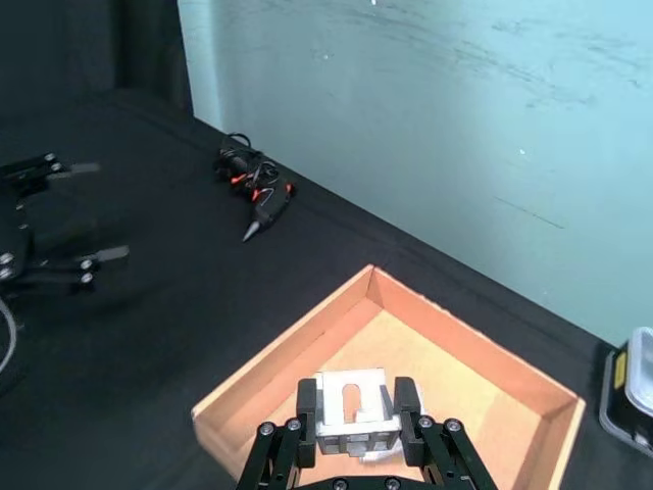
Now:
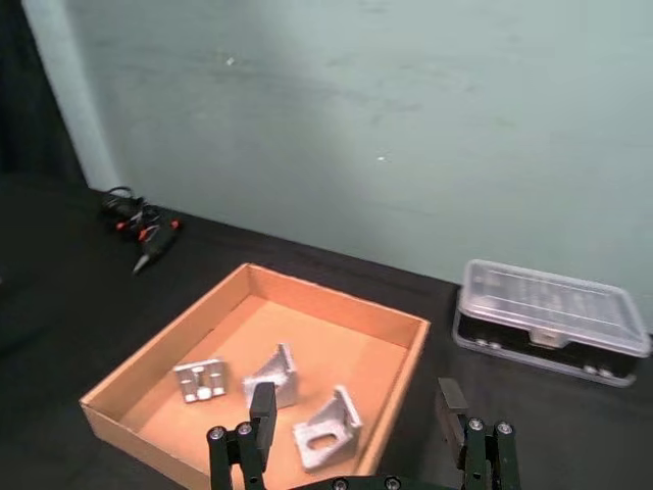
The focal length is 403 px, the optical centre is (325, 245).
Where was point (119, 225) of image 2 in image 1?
[234, 179]
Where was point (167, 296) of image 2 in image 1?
[276, 277]
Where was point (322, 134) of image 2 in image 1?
[461, 108]
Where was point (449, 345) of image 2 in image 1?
[593, 427]
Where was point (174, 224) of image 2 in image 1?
[288, 187]
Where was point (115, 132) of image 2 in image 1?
[229, 56]
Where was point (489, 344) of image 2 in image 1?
[650, 445]
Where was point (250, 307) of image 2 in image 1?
[364, 313]
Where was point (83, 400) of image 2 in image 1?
[195, 410]
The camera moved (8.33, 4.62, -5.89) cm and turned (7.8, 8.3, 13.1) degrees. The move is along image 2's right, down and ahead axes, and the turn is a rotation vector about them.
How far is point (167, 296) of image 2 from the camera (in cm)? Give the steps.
In image 1: (276, 277)
Lens distortion: small
With the camera's turn undone = (276, 277) rotated by (-7.8, -8.3, -13.1) degrees = (229, 352)
Parallax in x = 229 - 167 = 62 px
Pixels from centre = 229 - 325 = -96 px
Depth = (focal length * move right - pixels from centre * move ahead) / parallax = (403 * 8.33 - (-96) * (-5.89)) / 62 = (3356.99 - 565.44) / 62 = 2791.55 / 62 = 45.0 cm
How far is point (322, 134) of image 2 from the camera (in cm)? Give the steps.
In image 1: (461, 108)
Lens distortion: small
With the camera's turn undone = (461, 108) rotated by (-7.8, -8.3, -13.1) degrees = (369, 151)
Parallax in x = 369 - 322 = 47 px
Pixels from centre = 369 - 325 = 44 px
Depth = (focal length * move right - pixels from centre * move ahead) / parallax = (403 * 8.33 - 44 * (-5.89)) / 47 = (3356.99 - (-259.16)) / 47 = 3616.15 / 47 = 76.9 cm
